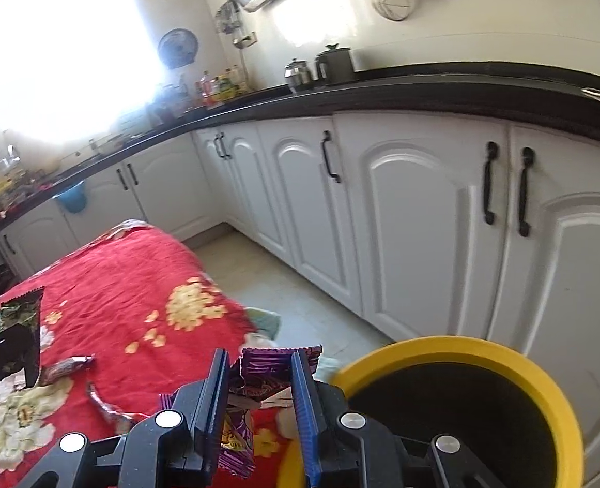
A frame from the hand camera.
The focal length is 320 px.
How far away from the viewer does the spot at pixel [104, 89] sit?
~167.7 cm.
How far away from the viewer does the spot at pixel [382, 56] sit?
~104.8 cm.
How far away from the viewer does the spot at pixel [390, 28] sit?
~93.5 cm.
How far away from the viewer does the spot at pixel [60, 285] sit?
~49.1 cm.
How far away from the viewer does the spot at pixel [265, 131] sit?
~93.6 cm.
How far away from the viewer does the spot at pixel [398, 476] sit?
~5.3 cm.
